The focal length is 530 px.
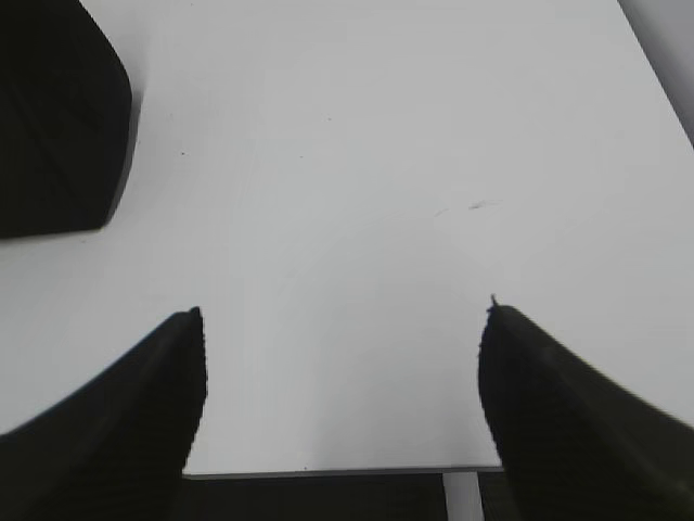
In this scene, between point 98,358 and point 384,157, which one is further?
point 384,157

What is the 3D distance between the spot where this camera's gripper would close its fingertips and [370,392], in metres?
0.207

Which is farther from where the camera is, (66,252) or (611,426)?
(66,252)

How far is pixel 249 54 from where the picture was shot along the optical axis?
0.496 meters

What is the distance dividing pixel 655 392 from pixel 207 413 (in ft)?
0.856

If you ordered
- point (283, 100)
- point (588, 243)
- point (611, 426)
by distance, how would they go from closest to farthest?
point (611, 426)
point (588, 243)
point (283, 100)

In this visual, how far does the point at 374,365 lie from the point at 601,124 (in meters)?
0.271

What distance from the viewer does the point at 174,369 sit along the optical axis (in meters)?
0.100

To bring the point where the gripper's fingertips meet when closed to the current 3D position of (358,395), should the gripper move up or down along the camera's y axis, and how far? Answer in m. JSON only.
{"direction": "down", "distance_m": 0.066}

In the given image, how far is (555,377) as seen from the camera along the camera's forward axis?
8.8 cm

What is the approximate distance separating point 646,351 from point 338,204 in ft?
0.726

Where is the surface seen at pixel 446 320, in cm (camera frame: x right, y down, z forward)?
(6.2, 5.1, 34.0)

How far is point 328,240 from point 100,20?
357 mm

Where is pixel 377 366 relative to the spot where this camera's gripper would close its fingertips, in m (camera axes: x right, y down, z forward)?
(0.019, 0.051, 0.205)

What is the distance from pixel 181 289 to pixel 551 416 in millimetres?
313

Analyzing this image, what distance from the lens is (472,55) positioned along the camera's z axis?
1.578 ft

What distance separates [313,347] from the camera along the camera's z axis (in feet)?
1.097

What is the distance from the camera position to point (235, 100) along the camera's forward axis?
1.523 feet

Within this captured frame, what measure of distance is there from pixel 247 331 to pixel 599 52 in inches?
15.26

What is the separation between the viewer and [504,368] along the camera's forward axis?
0.105 metres

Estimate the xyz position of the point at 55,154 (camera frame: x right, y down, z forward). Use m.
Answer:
(-0.188, -0.055, 0.344)

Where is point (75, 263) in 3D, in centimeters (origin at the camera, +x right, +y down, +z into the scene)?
(-19.4, 1.6, 37.9)

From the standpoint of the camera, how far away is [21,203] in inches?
14.34

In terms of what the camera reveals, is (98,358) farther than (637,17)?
No

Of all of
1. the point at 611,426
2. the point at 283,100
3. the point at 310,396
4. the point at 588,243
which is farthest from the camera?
the point at 283,100

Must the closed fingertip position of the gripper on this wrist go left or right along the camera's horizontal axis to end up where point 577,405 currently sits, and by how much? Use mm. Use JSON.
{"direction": "right", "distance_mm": 35}

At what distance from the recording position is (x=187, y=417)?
0.108 metres
